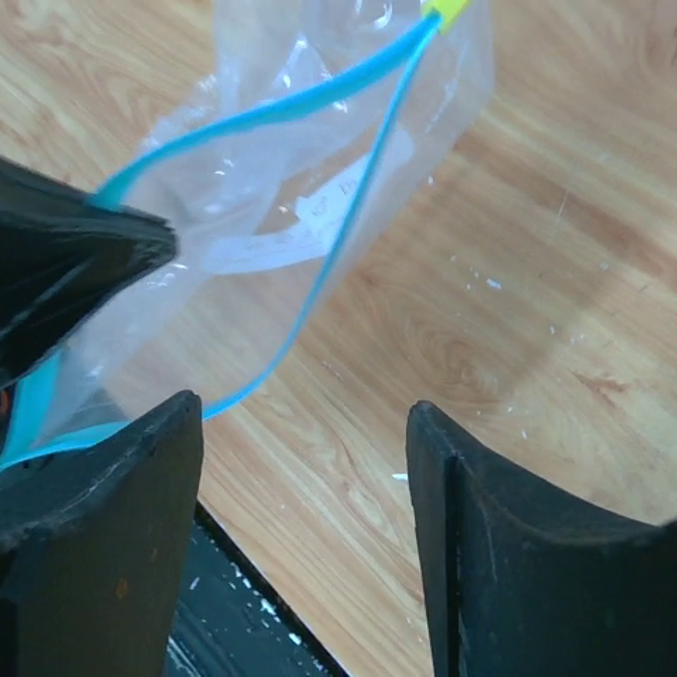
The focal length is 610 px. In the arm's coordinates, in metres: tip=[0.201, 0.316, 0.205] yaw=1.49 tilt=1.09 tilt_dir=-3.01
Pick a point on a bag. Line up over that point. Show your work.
Bag: pixel (285, 162)
Where the gripper would land: (450, 425)
Offset right in the picture ≈ -0.095 m
Offset up in the picture ≈ 0.163 m
Picture right, in the arm's axes = (cos(yaw), sin(yaw)) = (cos(1.49), sin(1.49)) = (0.081, 0.997)
Picture up, in the arm's axes = (-sin(yaw), cos(yaw)) = (-0.997, 0.081)
Move = offset right × picture right + offset up × picture up = -0.095 × (0.081, 0.997) + 0.163 × (-0.997, 0.081) = (-0.170, -0.082) m
Target = tip + move = (0.201, 0.316) + (-0.170, -0.082) = (0.031, 0.234) m
Distance to move = √((-0.170)² + (-0.082)²) = 0.189 m
Lined up before moving (within 0.02 m)? 0.189 ≥ 0.02, so no
